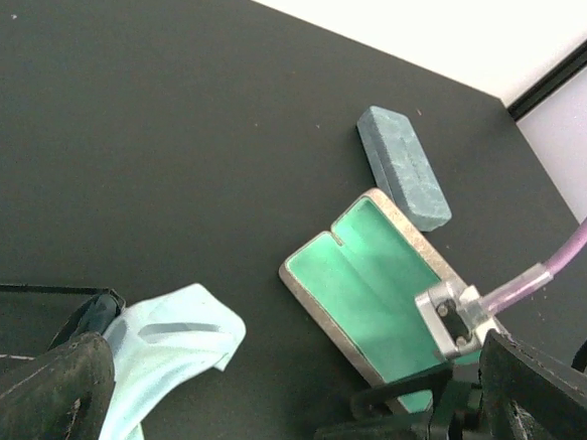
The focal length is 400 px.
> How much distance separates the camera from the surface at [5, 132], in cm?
28.5 centimeters.
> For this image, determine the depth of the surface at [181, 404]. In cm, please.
24.4 centimeters.
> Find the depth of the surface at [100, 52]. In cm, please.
36.9 centimeters.
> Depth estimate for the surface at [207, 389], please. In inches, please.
10.1 inches.
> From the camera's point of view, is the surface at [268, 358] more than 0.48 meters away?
No.
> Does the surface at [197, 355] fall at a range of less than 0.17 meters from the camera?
No.
